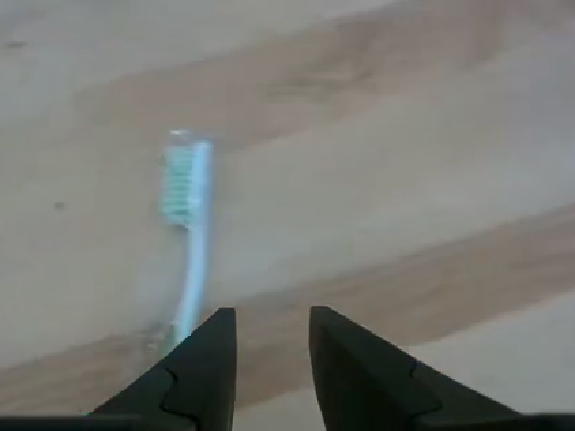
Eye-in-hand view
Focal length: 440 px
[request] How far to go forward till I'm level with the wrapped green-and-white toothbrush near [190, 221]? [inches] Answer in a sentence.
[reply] The wrapped green-and-white toothbrush near [190, 221] lies ahead of the gripper tips, along the gripper axis, by 2.2 in.
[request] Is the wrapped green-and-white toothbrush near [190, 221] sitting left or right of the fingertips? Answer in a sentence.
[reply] To bring the tool in line with the wrapped green-and-white toothbrush near [190, 221], nudge it left.
